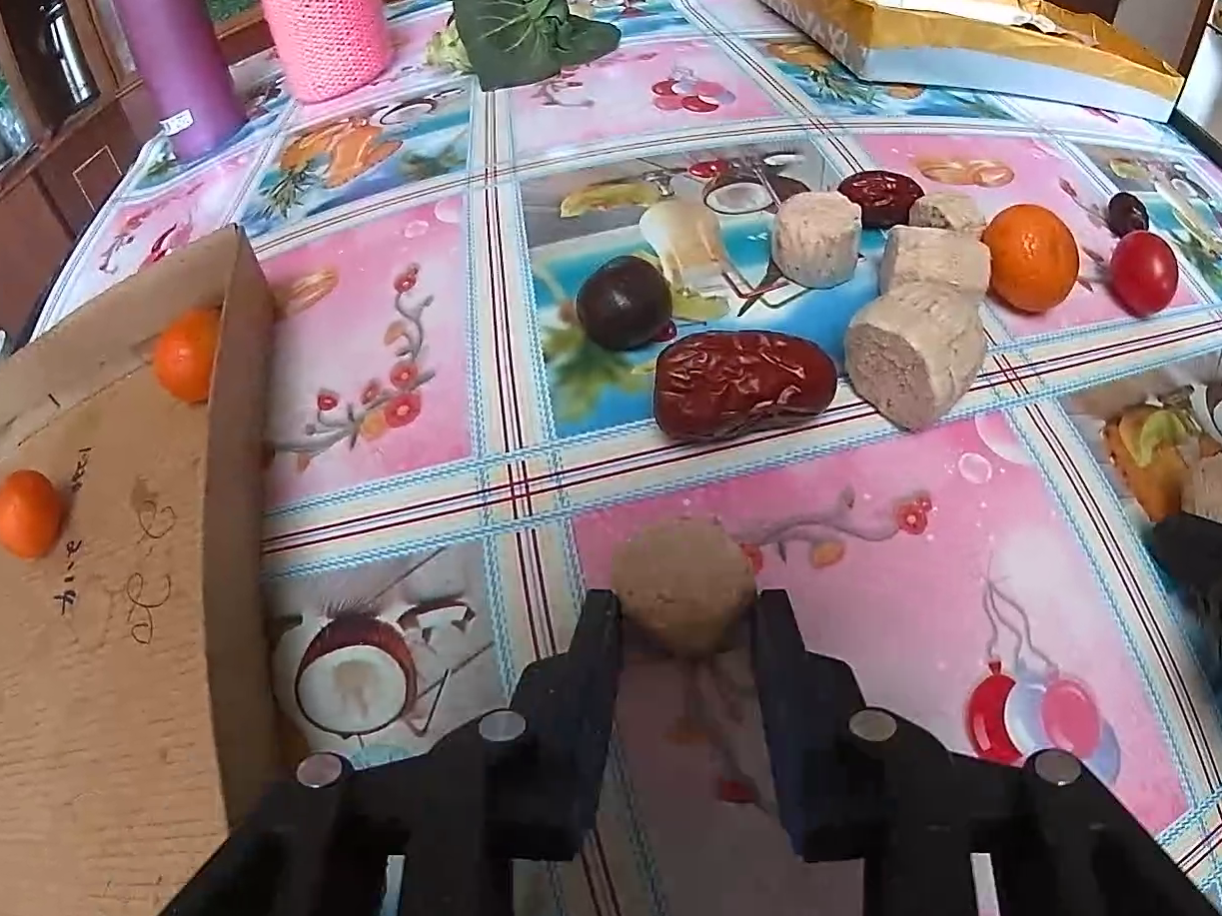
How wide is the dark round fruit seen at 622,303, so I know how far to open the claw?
2.7 centimetres
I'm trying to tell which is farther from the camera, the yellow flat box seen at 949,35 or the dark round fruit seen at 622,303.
the yellow flat box
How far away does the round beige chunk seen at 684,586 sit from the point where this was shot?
11.3 centimetres
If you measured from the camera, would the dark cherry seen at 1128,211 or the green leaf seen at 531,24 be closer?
the dark cherry
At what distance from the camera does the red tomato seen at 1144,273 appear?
17.2 centimetres
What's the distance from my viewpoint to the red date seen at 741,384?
13.6 centimetres
